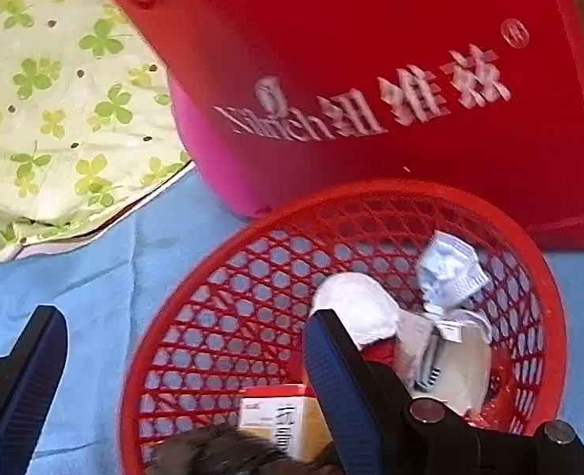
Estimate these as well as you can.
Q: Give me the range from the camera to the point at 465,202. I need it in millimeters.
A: 263 mm.
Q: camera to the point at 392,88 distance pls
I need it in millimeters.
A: 284 mm.
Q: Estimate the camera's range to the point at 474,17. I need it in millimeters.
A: 232 mm.
